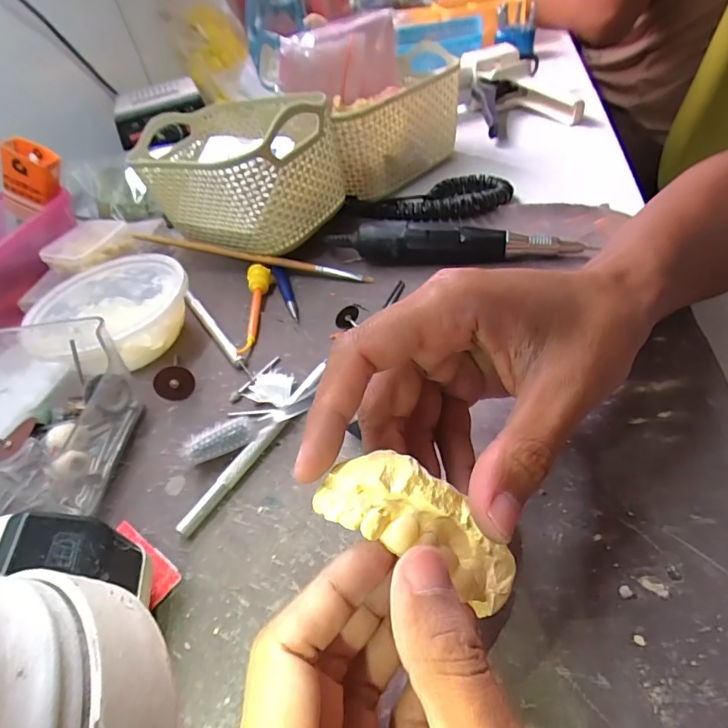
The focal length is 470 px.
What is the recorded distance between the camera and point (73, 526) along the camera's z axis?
0.167 m

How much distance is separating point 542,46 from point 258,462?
2.566ft

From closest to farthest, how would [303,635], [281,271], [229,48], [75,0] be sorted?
[303,635]
[281,271]
[75,0]
[229,48]

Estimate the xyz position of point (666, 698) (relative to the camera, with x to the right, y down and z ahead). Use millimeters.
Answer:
(98, 108, 152)

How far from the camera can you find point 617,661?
16.1 cm

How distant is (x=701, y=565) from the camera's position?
0.585 feet

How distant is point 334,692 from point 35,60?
68.3 centimetres

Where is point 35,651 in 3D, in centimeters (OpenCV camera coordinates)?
(-4.6, 4.0, 6.6)

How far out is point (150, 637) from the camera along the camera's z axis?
0.079m

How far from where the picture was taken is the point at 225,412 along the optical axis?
0.906 ft

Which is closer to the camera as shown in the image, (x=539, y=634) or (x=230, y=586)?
(x=539, y=634)

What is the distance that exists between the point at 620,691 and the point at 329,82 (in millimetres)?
522

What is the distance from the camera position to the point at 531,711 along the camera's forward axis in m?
0.155

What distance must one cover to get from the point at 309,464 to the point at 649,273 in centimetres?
16.6

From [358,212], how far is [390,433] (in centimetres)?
29.8

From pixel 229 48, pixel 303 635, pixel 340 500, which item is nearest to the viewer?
pixel 303 635

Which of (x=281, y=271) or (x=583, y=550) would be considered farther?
(x=281, y=271)

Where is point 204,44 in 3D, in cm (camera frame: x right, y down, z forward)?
(-24.8, -49.8, 73.5)

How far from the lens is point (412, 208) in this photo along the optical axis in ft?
1.302

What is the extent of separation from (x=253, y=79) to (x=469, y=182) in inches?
10.79

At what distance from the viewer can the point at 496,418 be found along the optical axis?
9.63 inches

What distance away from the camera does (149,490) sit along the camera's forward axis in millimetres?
245

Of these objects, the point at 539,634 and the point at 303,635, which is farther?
the point at 539,634
